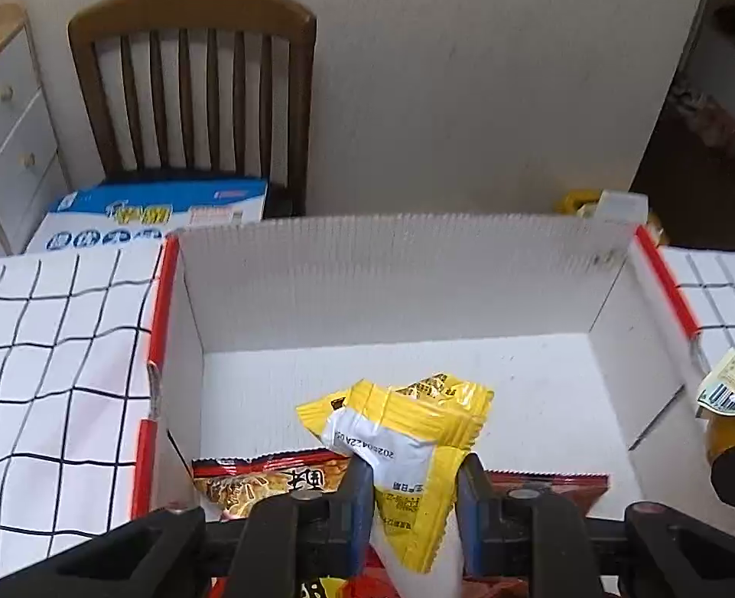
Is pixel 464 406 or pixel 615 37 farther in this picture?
pixel 615 37

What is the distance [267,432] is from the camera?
334 mm

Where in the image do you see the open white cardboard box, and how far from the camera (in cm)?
(398,272), 33.4 cm

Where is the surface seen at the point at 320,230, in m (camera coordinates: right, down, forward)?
(-0.026, -0.037, 0.306)

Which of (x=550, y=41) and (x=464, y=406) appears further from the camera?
(x=550, y=41)

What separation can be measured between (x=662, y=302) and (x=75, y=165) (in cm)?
110.5

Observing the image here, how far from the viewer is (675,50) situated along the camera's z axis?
39.30 inches

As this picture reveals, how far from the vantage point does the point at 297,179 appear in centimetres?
100.4

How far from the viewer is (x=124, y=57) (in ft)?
2.920

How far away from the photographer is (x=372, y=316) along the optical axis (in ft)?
1.177

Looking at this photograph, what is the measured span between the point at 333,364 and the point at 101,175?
929 mm

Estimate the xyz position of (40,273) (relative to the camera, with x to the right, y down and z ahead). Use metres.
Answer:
(-0.266, -0.023, 0.411)

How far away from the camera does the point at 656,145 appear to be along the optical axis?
2.078 meters

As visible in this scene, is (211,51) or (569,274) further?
(211,51)

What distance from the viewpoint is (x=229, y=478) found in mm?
274

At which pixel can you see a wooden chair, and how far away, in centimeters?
(193, 9), 82.0 centimeters

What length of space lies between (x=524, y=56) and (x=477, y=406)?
103.3cm

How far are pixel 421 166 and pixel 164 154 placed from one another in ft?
1.733

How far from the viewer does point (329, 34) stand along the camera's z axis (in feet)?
3.081
